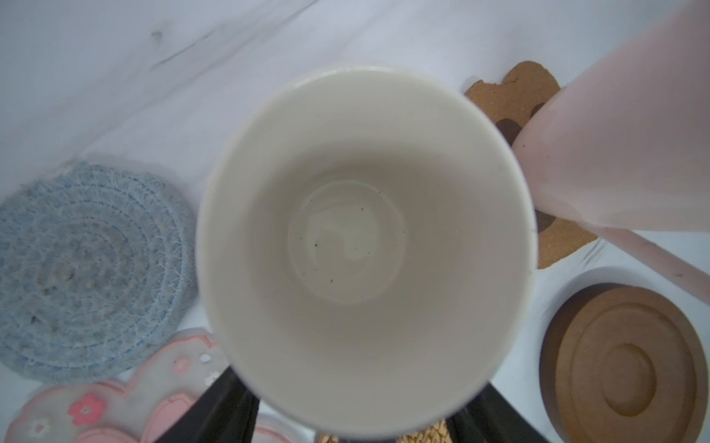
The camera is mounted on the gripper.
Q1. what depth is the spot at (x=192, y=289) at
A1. 0.137 meters

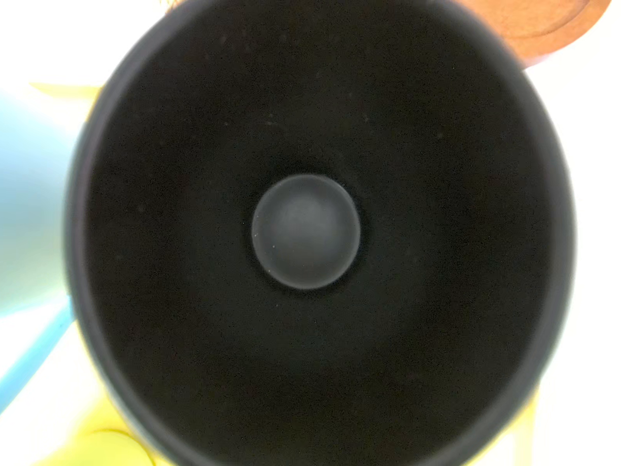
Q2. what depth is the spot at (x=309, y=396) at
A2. 0.073 meters

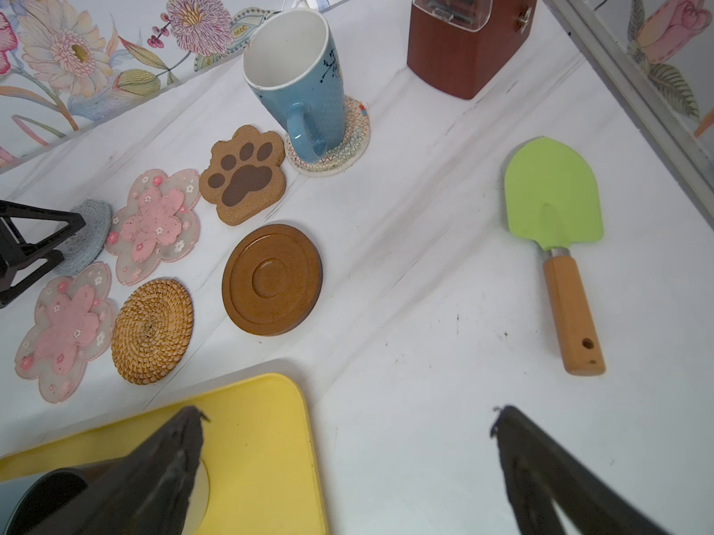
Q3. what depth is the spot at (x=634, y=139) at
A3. 0.265 meters

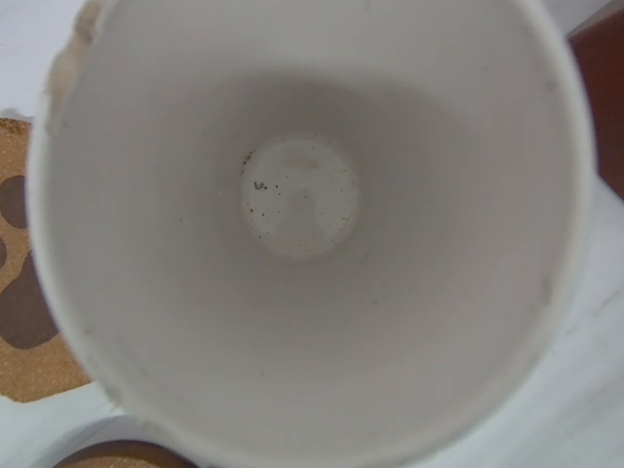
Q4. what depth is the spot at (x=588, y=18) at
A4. 0.161 meters

